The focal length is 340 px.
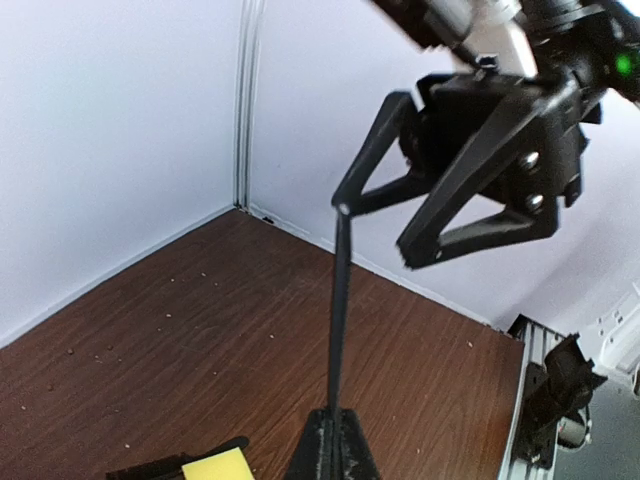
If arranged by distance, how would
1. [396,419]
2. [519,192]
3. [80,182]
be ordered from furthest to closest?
[80,182], [396,419], [519,192]

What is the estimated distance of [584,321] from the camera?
528 millimetres

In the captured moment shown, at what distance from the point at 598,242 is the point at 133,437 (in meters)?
0.766

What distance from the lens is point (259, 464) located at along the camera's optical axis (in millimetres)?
334

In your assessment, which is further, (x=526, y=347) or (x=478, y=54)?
(x=526, y=347)

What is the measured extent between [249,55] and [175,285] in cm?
50.6

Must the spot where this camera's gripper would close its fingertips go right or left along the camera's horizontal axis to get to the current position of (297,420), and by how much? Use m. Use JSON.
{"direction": "left", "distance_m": 0.041}

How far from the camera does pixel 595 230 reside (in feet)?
1.496

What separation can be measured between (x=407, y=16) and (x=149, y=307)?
1.779 ft

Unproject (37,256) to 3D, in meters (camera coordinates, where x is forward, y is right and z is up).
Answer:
(0.411, -0.480, -0.011)

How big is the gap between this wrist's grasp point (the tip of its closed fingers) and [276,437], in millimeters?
332

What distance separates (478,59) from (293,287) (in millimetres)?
504

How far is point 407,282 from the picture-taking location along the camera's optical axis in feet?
2.255

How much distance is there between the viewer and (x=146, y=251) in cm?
61.1

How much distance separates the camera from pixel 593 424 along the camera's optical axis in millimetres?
392

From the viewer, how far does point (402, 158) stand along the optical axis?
595mm

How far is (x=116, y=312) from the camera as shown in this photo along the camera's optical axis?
475 mm

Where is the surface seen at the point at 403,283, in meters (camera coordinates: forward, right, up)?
(0.682, 0.154, -0.069)

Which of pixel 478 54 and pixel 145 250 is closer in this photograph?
pixel 478 54

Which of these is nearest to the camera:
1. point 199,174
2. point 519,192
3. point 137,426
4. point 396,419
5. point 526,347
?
point 519,192

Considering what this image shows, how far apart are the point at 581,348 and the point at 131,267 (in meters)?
0.746

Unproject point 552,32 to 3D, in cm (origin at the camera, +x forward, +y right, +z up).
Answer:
(13.9, 13.1, 12.7)

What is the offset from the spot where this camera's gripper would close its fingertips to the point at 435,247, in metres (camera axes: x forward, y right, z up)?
(0.038, 0.042, 0.054)

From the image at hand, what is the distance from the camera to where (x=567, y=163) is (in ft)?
0.396

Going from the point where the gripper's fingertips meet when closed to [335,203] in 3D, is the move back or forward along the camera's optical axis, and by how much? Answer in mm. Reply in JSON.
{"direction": "forward", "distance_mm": 86}

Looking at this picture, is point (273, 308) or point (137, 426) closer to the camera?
point (137, 426)

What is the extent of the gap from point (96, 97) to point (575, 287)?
900 mm
